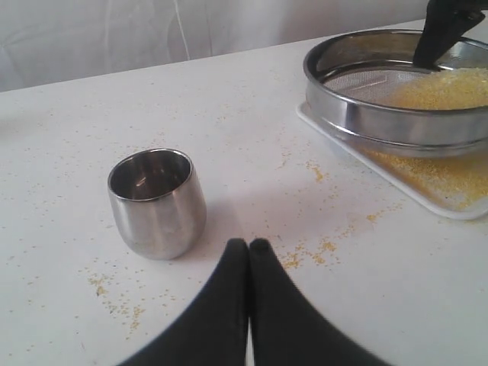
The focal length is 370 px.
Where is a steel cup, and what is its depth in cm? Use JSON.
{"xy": [158, 204], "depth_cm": 26.5}
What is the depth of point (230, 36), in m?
0.738
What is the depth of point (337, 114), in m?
0.373
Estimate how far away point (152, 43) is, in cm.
71.7
